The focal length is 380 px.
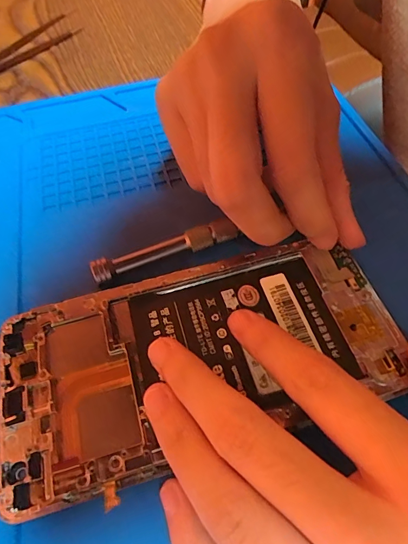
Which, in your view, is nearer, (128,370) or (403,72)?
(128,370)

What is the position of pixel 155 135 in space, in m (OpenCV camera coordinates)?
(-0.028, -0.077, 0.218)

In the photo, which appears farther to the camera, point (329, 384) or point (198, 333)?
point (198, 333)

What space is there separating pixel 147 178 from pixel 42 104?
9.8cm

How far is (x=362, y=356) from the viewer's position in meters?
0.13

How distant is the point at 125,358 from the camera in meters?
0.14

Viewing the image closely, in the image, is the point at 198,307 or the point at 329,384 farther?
the point at 198,307

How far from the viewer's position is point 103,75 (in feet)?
0.86

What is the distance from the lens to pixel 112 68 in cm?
26.5

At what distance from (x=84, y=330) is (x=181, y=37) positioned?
241 mm

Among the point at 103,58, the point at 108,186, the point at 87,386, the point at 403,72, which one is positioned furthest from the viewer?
the point at 103,58

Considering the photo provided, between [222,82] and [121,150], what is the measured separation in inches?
4.17

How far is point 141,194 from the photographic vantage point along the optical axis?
0.628 ft

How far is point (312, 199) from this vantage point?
0.438ft

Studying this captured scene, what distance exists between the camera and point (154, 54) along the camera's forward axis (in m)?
0.27

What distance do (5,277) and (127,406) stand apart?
8.6cm

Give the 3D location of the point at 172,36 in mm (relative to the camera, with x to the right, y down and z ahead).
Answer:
(-23, -174, 284)

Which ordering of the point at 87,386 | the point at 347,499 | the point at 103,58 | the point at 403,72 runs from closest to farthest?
the point at 347,499, the point at 87,386, the point at 403,72, the point at 103,58

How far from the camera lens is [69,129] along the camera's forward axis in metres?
0.22

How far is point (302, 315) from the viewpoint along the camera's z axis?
0.14 meters

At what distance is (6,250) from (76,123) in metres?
0.09

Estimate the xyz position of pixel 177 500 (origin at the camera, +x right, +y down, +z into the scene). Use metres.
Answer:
(-0.007, 0.066, 0.108)

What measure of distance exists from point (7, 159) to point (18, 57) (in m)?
0.11
